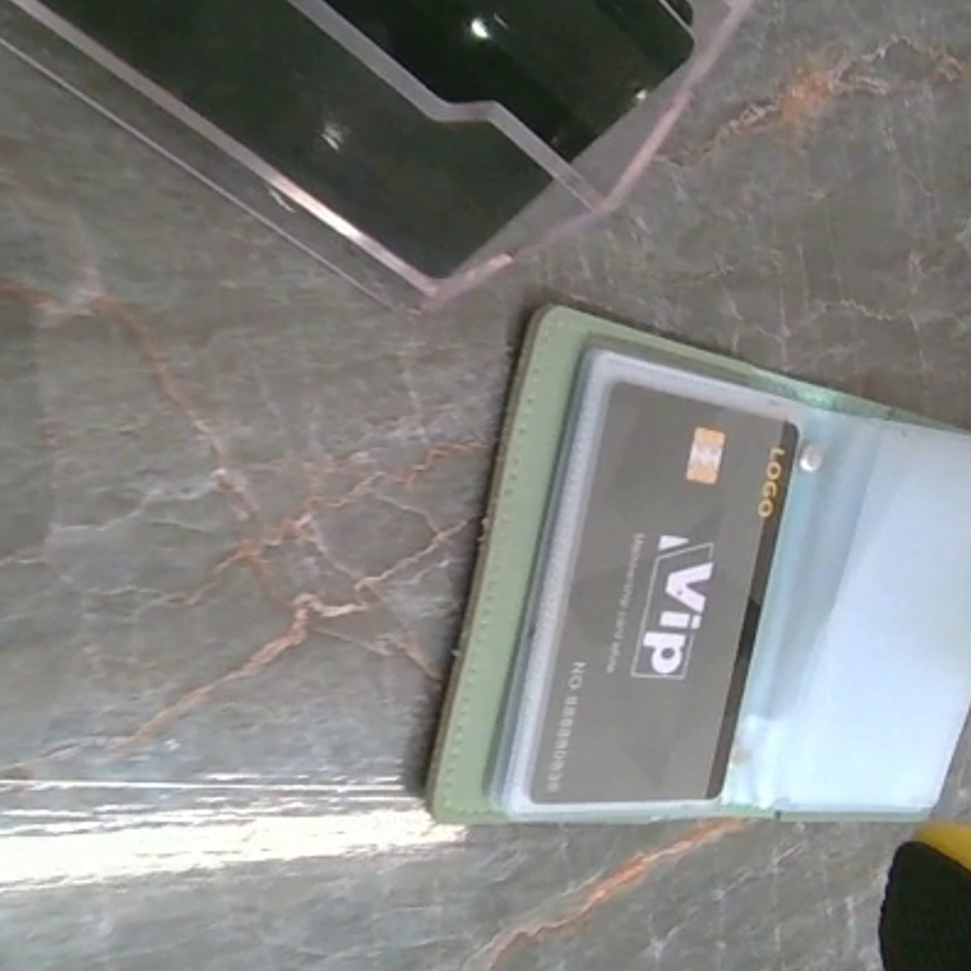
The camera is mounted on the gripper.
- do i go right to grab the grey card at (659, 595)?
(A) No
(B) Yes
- B
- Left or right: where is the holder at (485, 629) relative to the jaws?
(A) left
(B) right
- B
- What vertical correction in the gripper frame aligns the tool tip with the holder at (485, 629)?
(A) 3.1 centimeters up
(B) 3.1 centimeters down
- B
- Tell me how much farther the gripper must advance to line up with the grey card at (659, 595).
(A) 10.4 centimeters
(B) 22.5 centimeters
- A
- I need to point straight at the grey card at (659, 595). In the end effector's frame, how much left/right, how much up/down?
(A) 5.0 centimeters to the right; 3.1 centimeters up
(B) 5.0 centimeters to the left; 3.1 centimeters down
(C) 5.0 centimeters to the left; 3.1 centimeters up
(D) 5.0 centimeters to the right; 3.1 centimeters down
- D
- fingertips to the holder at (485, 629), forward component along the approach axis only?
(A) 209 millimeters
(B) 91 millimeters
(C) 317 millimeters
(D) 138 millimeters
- B
